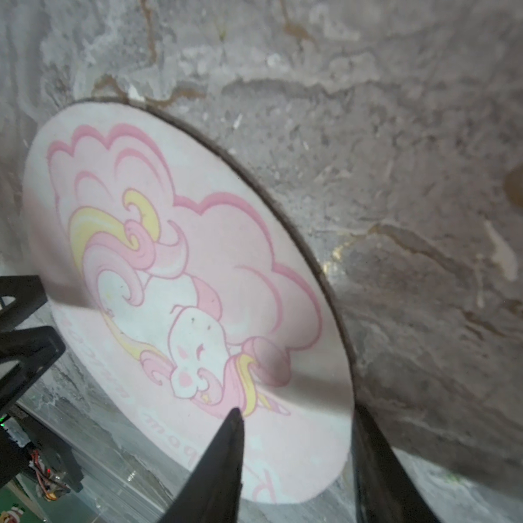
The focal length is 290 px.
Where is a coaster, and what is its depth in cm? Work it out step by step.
Location: (192, 313)
Endpoints: (46, 123), (333, 480)
Span in the image = sqrt((333 - 46)^2 + (480 - 123)^2) = 458 px
Physical span ≈ 16.8 cm
Depth = focal length * physical span / span in the image = 290 * 16.8 / 458 = 10.6 cm
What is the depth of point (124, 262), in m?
0.12
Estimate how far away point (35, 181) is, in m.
0.13
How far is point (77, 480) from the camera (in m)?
0.32
